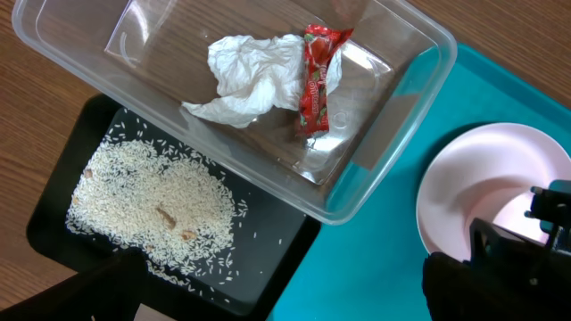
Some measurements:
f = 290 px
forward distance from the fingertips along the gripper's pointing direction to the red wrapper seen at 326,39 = 0.254 m
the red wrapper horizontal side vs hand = Right
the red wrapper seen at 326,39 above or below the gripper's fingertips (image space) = Above
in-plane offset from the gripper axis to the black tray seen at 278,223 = 0.009 m to the left / 0.144 m down
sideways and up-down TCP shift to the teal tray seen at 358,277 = 0.087 m to the right / 0.211 m down
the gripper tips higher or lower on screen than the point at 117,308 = Higher
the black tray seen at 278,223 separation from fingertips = 0.251 m
